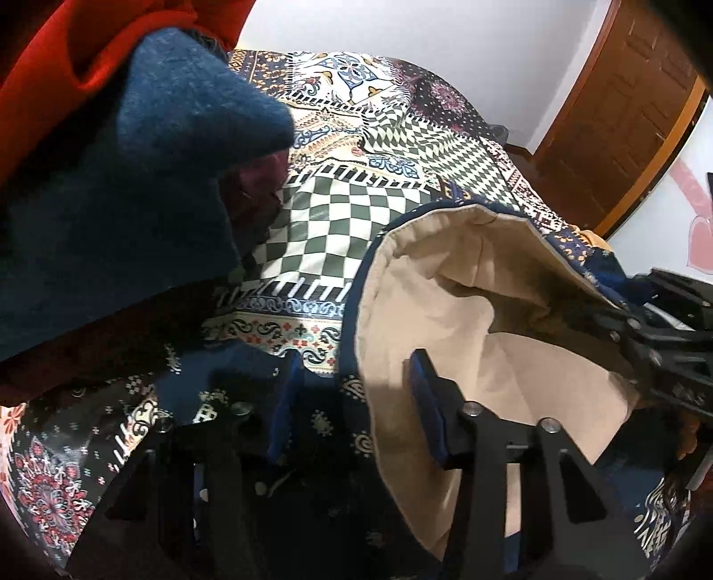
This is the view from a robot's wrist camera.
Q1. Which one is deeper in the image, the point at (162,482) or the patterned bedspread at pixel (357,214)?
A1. patterned bedspread at pixel (357,214)

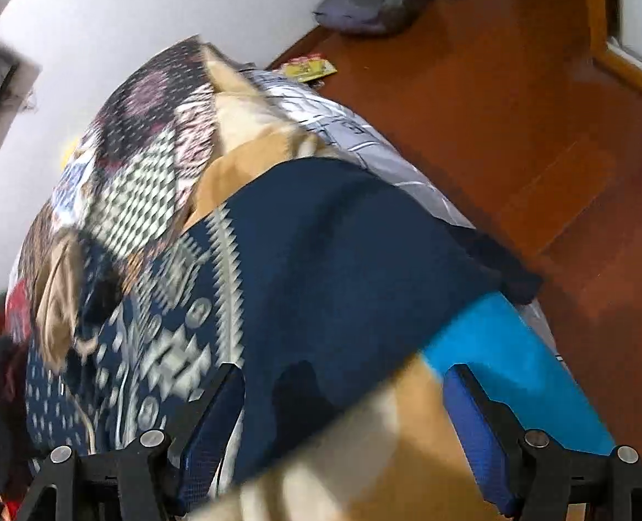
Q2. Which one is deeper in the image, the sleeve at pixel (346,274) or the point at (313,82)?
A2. point at (313,82)

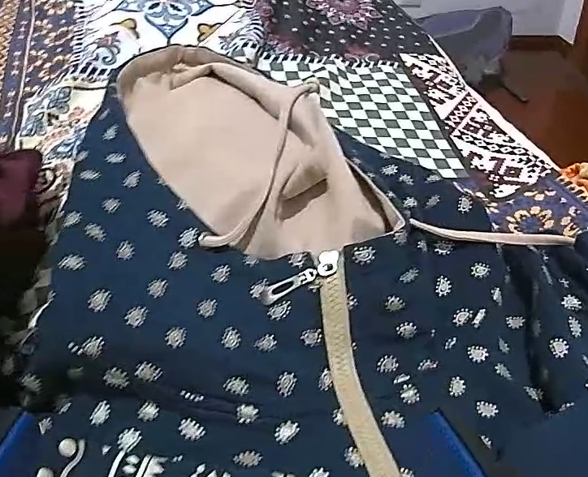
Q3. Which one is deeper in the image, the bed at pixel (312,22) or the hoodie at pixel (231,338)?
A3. bed

